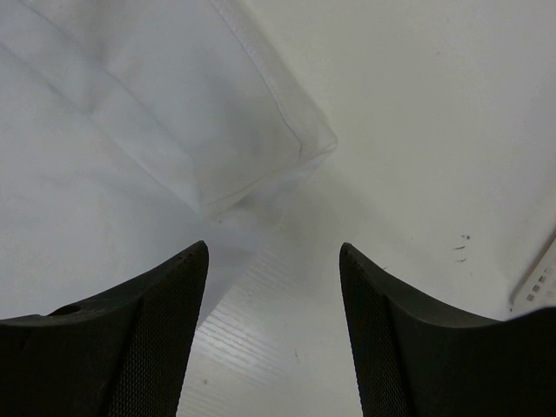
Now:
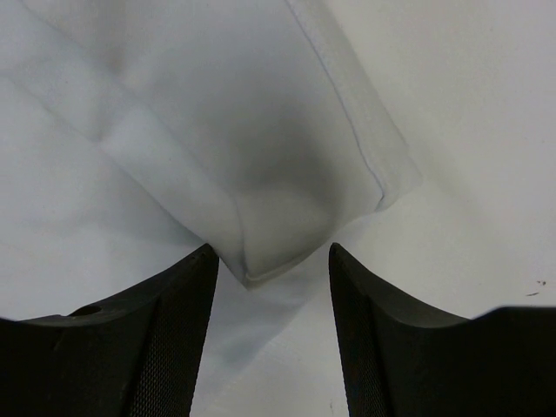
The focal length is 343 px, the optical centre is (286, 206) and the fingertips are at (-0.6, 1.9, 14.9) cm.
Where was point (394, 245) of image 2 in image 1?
[330, 200]
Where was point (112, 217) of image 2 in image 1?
[100, 173]
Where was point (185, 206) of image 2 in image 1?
[158, 163]
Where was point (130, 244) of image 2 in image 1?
[115, 196]
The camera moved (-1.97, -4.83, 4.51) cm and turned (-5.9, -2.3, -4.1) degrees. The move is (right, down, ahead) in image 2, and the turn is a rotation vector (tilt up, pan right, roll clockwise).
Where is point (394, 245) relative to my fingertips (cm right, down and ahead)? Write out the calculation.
In image 1: (330, 200)
Lens distortion: small
With the camera's turn undone = (330, 200) rotated by (5.9, 2.3, 4.1) degrees = (346, 168)
Shift in y = 168 - 245 = -77 px
Pixels from centre = 168 - 206 = -38 px
Depth = (focal length * move down - pixels from centre * move ahead) / shift = (343 * (-4.83) - (-38) * 4.51) / (-77) = (-1656.69 - (-171.38)) / (-77) = -1485.31 / (-77) = 19.3 cm
Right of the camera = (x - centre x) * depth / focal length = (394 - 286) * 19.3 / 343 = 6.1 cm
Down from the camera = (y - centre y) * depth / focal length = (245 - 206) * 19.3 / 343 = 2.2 cm
From the fingertips = (right, down, depth) - fingertips = (6.1, 2.2, 19.3) - (-0.6, 1.9, 14.9) = (6.7, 0.3, 4.4) cm
Between the fingers? no
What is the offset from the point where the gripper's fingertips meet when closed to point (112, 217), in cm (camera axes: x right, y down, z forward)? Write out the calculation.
In image 1: (100, 173)
Lens distortion: small
With the camera's turn undone = (100, 173) rotated by (5.9, 2.3, 4.1) degrees = (119, 125)
Shift in y = 125 - 217 = -92 px
Pixels from centre = 125 - 206 = -81 px
Depth = (focal length * move down - pixels from centre * move ahead) / shift = (343 * (-4.83) - (-81) * 4.51) / (-92) = (-1656.69 - (-365.31)) / (-92) = -1291.38 / (-92) = 14.0 cm
Right of the camera = (x - centre x) * depth / focal length = (112 - 286) * 14.0 / 343 = -7.1 cm
Down from the camera = (y - centre y) * depth / focal length = (217 - 206) * 14.0 / 343 = 0.4 cm
From the fingertips = (right, down, depth) - fingertips = (-7.1, 0.4, 14.0) - (-0.6, 1.9, 14.9) = (-6.5, -1.5, -0.9) cm
Between the fingers? no
